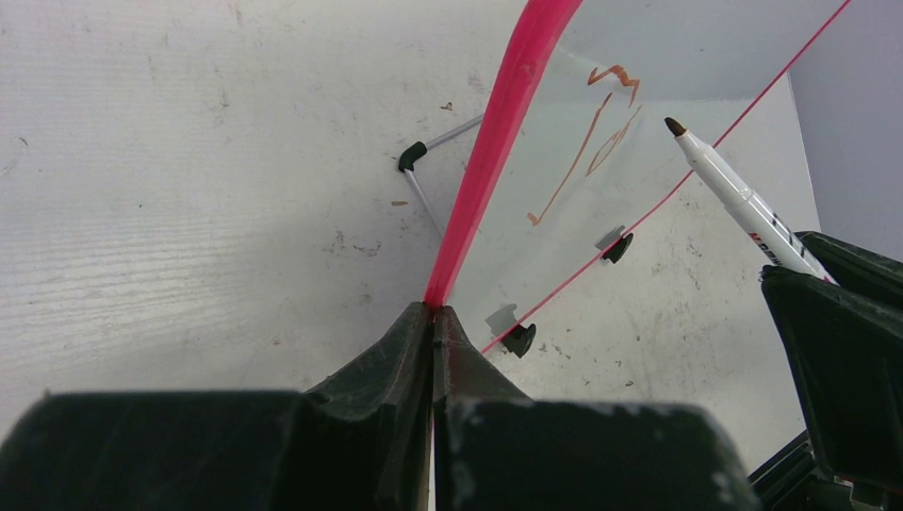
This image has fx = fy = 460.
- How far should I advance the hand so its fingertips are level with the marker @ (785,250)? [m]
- 0.015 m
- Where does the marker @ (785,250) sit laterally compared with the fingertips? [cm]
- right by 11.3 cm
